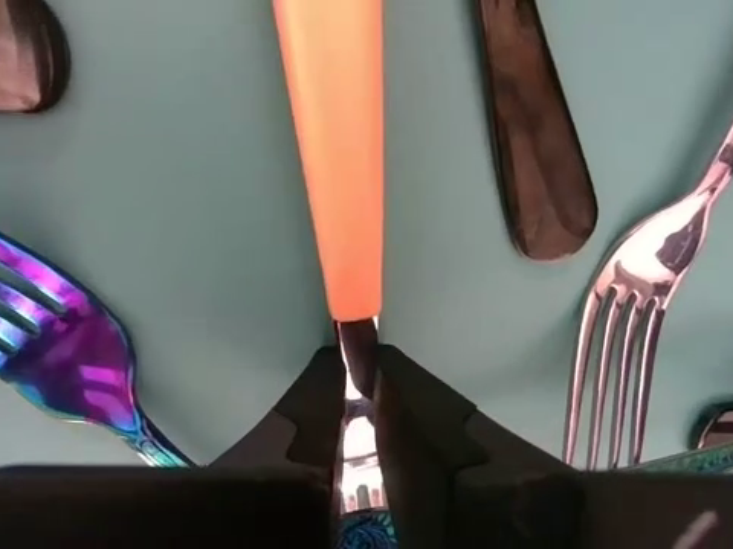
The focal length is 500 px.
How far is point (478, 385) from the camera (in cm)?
11.3
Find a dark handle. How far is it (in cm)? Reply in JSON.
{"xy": [533, 138], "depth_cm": 9.2}
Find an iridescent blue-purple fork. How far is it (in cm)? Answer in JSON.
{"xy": [0, 311], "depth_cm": 8.8}
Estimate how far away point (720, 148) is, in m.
0.101
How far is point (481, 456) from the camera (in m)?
0.060
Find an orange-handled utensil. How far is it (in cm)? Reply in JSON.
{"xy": [329, 168], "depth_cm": 7.4}
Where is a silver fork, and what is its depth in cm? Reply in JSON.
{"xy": [631, 330], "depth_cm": 11.3}
